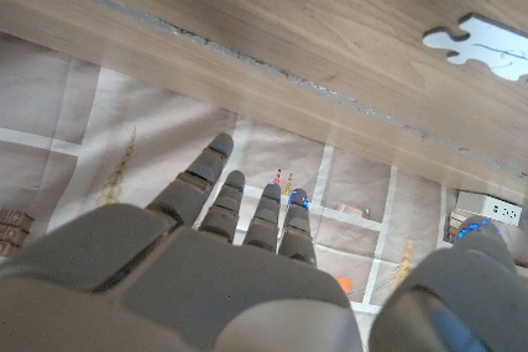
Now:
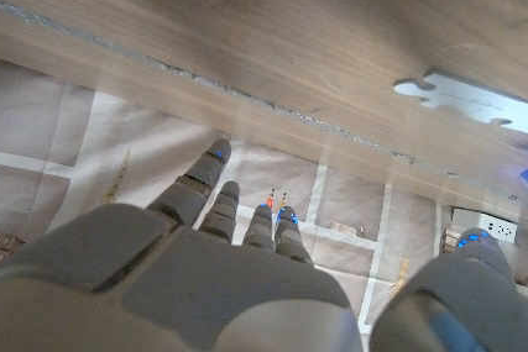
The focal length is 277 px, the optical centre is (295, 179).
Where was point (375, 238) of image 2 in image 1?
[380, 220]
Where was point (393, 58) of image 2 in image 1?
[424, 5]
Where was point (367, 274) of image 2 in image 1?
[372, 255]
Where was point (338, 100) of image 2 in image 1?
[356, 63]
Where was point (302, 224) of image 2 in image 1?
[309, 204]
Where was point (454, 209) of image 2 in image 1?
[459, 192]
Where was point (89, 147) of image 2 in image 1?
[95, 125]
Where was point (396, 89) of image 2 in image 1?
[424, 42]
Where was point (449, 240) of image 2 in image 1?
[453, 222]
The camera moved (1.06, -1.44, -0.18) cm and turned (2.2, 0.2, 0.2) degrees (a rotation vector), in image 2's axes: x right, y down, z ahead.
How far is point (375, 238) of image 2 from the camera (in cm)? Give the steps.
Match in image 1: (380, 220)
Lens distortion: small
Corrected for the turn = (380, 220) rotated by (-2.2, -0.2, -0.2) degrees = (380, 231)
Shift in y = 231 - 238 = -7 px, too small to triangulate
Depth ≈ 59.3 cm
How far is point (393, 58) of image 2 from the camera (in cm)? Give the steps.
Match in image 1: (424, 5)
Lens distortion: small, but non-square pixels can throw off triangulation
Depth ≈ 12.0 cm
